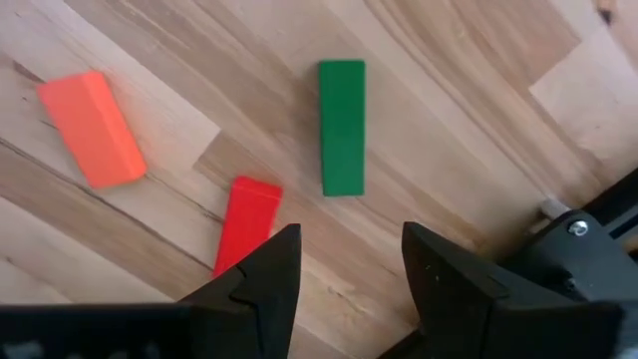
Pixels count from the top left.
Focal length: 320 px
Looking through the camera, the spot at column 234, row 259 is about 8.1 inches away.
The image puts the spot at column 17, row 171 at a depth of 7.9 inches.
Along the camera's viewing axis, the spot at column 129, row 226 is 8.5 inches out.
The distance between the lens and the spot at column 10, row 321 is 1.4 inches.
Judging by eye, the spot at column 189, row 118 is 7.4 inches from the camera.
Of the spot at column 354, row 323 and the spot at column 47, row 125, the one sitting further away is the spot at column 354, row 323.
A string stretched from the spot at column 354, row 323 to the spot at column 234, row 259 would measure 4.4 inches.
